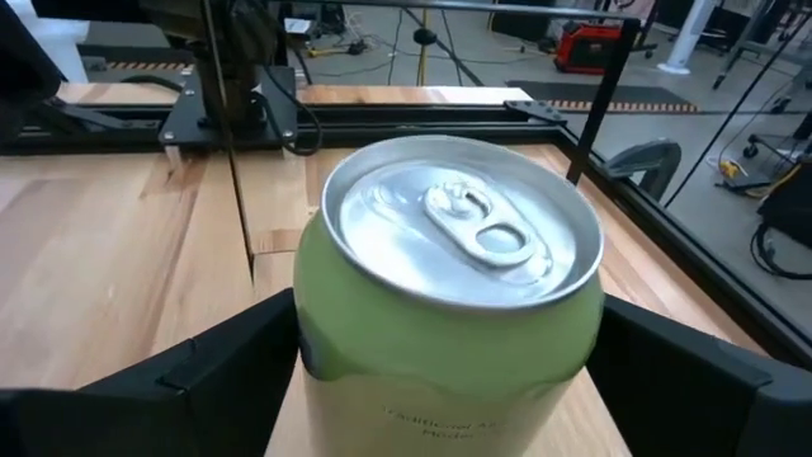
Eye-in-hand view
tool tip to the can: 4.5cm
